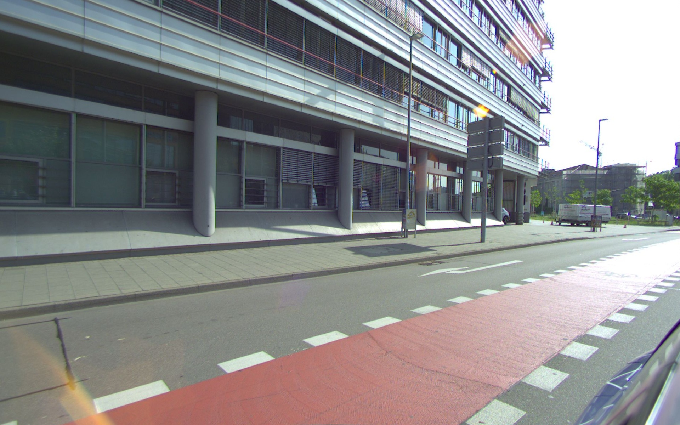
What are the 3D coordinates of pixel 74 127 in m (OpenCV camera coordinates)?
(-6.07, -1.81, 8.20)

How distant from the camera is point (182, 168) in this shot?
1016 cm

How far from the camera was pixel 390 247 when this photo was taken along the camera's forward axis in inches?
481

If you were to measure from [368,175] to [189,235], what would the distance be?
9.25m

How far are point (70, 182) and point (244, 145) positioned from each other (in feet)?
15.6

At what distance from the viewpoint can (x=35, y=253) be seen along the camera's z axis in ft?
23.3

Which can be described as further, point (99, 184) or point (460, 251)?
point (460, 251)

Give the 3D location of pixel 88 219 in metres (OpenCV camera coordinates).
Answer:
(-5.79, 0.24, 8.24)

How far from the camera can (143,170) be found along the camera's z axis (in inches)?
366

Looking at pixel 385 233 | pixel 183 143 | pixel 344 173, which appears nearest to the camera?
pixel 183 143

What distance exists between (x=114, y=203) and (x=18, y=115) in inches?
102

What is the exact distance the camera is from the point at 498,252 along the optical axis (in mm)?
12569

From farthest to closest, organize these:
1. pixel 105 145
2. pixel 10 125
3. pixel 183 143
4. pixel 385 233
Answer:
1. pixel 385 233
2. pixel 183 143
3. pixel 105 145
4. pixel 10 125

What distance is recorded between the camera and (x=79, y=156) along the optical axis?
8.53 metres

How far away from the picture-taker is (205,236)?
9826 mm

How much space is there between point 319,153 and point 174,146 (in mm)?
5571

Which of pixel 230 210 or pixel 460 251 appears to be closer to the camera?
pixel 230 210

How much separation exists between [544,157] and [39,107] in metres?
37.9

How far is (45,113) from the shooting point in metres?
8.10

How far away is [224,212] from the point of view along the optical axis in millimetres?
10861

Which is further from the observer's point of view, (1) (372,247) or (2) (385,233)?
(2) (385,233)

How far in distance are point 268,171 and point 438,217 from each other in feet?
37.6

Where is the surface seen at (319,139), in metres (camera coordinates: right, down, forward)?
(-0.62, -2.65, 14.04)
